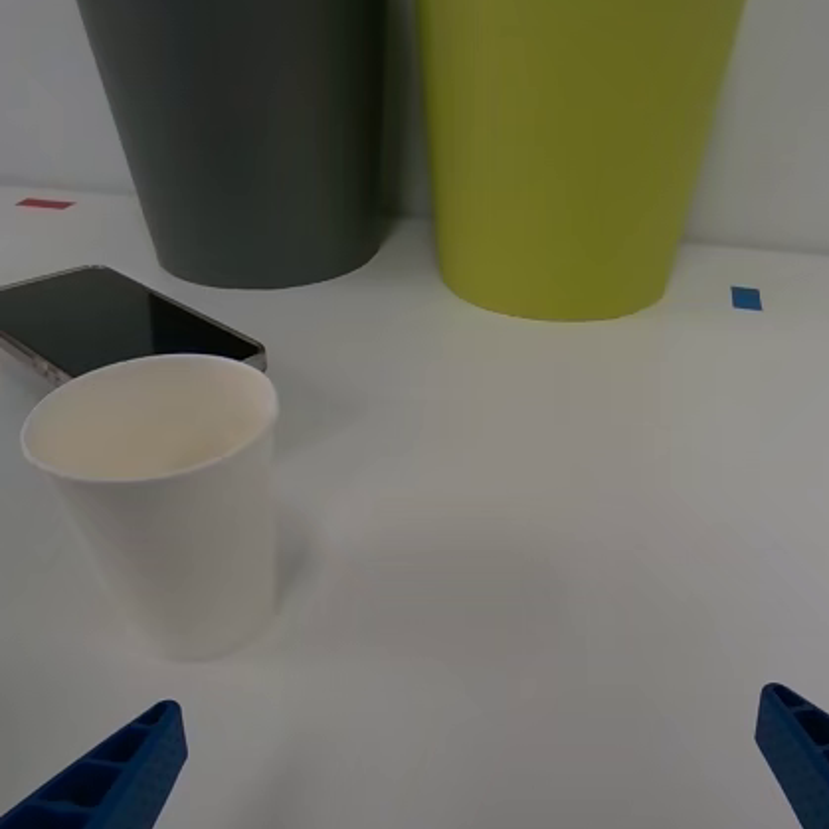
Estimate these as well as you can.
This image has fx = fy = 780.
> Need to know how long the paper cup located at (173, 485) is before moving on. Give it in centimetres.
9.7 centimeters
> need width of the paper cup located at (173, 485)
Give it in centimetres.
6.3 centimeters
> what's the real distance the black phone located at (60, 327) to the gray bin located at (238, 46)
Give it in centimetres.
18.0 centimeters
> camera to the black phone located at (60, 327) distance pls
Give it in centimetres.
37.4 centimeters
